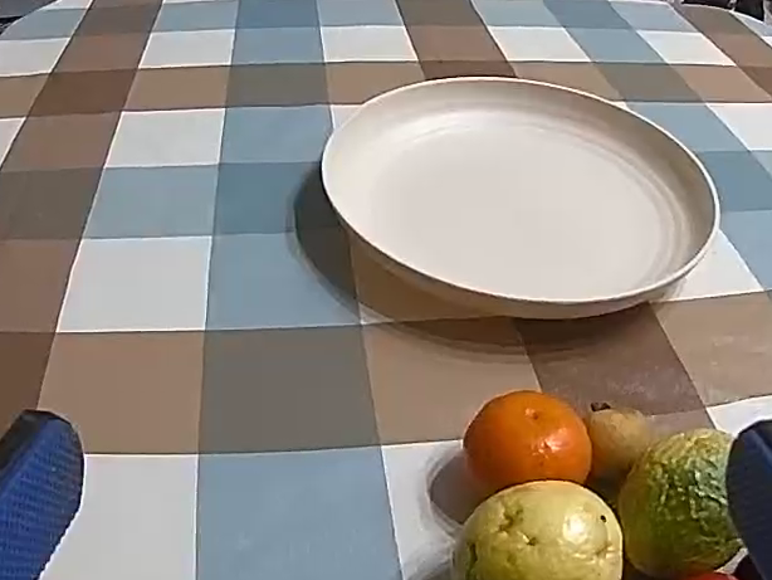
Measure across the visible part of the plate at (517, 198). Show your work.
True span ≈ 19.8 cm
Edge pixels: (322, 158), (710, 236)
Span in the image = sqrt((710 - 322)^2 + (236 - 158)^2) = 396 px
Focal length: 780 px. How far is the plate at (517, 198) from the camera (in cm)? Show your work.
Distance from the camera = focal length * true span / span in the image = 780 * 19.8 / 396 = 39.0 cm
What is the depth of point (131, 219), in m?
0.368
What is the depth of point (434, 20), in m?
0.612
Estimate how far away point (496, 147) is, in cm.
43.5
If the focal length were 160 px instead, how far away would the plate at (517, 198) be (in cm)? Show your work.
Distance from the camera = focal length * true span / span in the image = 160 * 19.8 / 396 = 8.0 cm
